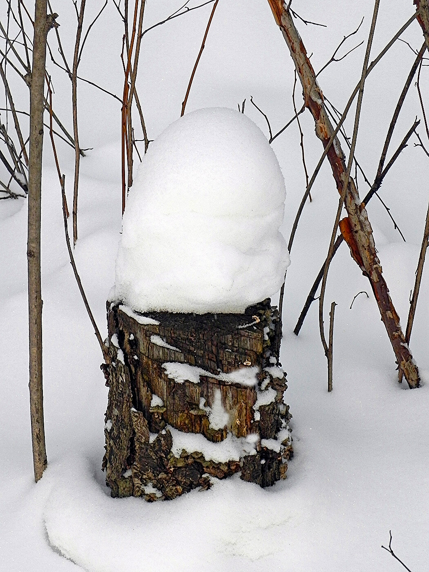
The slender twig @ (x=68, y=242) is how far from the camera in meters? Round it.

~1.5 metres

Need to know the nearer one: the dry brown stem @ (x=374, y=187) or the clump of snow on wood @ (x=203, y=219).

the clump of snow on wood

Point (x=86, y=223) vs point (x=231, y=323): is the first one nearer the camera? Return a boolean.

false

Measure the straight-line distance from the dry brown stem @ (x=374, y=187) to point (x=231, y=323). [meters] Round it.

~0.5 metres

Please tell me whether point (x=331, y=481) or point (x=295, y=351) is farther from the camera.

point (x=295, y=351)

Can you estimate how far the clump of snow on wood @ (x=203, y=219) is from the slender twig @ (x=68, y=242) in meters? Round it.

~0.3 metres

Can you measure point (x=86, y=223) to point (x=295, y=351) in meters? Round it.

~0.6 metres

